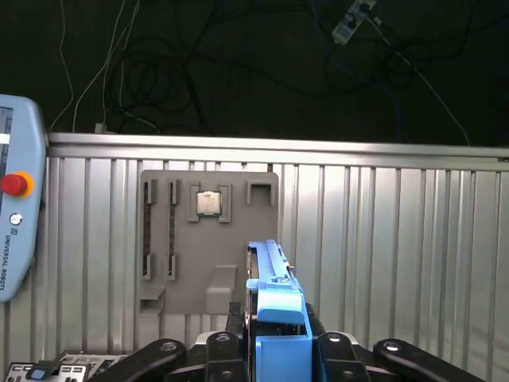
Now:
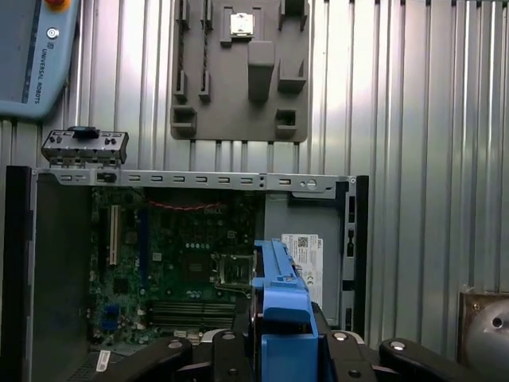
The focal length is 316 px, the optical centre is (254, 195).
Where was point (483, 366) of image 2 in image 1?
out of view
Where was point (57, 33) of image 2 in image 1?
[20, 219]
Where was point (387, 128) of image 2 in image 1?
[356, 298]
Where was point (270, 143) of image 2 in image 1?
hidden
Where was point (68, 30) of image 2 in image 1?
[32, 215]
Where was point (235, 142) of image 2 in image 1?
[204, 315]
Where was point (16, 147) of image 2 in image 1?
out of view
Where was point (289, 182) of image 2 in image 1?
out of view
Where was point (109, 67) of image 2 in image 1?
[76, 239]
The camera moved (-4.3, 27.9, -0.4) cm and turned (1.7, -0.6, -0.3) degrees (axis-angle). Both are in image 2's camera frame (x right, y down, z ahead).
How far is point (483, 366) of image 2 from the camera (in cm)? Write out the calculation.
Same point in image 1: out of view, so can't triangulate
Depth by eye ≈ 44.4 cm
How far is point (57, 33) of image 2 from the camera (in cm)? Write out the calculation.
Same point in image 1: (20, 219)
Lens distortion: small
With the camera's turn undone = (20, 219) rotated by (-1.7, 0.6, 0.3) degrees = (24, 227)
Shift in y = 227 − 33 = 194 px
Pixels from centre = 227 − 195 = 32 px
Depth = (focal length × move down − pixels from centre × move ahead) / shift = (316 × 27.9 − 32 × (-0.4)) / 194 = (8816.4 − (-12.8)) / 194 = 8829.2 / 194 = 45.5 cm
